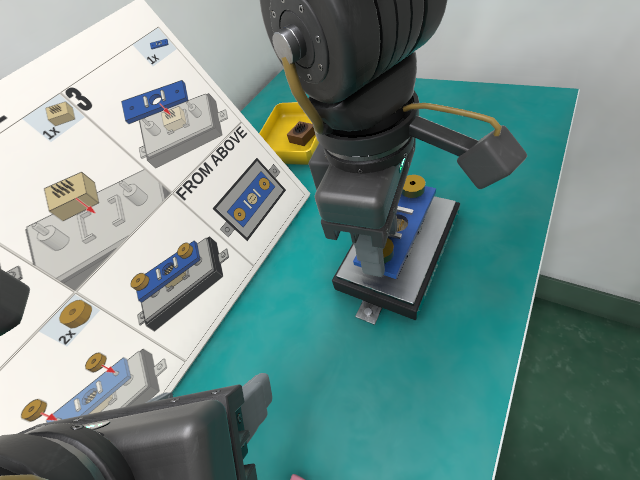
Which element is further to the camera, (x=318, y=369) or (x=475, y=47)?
(x=475, y=47)

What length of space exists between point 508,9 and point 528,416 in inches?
38.75

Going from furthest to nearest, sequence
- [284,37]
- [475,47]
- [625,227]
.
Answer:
1. [625,227]
2. [475,47]
3. [284,37]

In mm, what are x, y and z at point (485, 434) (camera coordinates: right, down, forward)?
(142, 166, 290)

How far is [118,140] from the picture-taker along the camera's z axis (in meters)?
0.35

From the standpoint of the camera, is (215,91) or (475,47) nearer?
(215,91)

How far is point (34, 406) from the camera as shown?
11.54 inches

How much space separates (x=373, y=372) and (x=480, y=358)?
0.10 meters

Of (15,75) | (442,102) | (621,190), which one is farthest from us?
(621,190)

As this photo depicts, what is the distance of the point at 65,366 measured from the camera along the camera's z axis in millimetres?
308

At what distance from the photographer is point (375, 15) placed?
14.7 centimetres

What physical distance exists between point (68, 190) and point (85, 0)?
0.992 ft

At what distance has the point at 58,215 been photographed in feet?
1.02

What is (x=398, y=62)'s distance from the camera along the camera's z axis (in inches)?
7.45

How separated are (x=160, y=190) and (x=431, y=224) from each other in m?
0.31

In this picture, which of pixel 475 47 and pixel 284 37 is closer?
pixel 284 37

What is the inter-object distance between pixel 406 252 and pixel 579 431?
3.090 feet

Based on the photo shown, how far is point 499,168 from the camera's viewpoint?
7.25 inches

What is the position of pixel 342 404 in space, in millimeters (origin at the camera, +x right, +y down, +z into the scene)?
(22, 159, 327)

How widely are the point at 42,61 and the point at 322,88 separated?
11.85 inches

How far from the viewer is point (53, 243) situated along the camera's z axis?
0.31m

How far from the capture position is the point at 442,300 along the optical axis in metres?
0.37

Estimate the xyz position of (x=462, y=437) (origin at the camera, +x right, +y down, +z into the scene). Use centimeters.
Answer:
(12.3, 17.0, 29.2)
